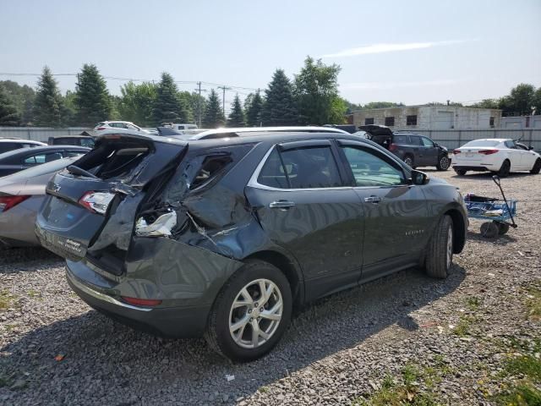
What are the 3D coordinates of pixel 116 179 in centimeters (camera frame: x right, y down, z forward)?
(-114, -17, 321)

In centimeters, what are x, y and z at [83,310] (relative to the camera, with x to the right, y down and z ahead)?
(-186, 107, 430)

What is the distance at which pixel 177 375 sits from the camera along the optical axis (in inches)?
127

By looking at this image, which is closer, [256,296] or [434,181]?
[256,296]

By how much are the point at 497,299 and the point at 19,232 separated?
18.5 ft

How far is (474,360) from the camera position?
3.32 metres

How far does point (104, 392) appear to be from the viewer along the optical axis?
299 cm

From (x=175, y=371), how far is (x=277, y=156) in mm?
1868

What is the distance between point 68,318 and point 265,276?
2.16m

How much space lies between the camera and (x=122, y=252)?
2949mm

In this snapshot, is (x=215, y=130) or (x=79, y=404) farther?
(x=215, y=130)

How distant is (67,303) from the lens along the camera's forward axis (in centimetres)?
447

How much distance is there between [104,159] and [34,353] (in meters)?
1.68

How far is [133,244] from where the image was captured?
9.45ft

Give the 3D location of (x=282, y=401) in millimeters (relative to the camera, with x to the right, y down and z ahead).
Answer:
(82, 1319, 2883)

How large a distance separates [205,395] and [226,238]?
3.54 ft

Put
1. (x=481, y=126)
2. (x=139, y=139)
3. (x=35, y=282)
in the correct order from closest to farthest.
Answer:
(x=139, y=139) → (x=35, y=282) → (x=481, y=126)

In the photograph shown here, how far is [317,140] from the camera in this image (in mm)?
4016

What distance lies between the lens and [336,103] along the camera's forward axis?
184ft

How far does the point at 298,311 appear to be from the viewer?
3.86 m

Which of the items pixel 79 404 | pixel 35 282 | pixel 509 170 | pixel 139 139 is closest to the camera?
pixel 79 404

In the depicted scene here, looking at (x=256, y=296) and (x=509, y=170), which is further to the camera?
(x=509, y=170)

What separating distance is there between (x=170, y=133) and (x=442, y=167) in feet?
63.9
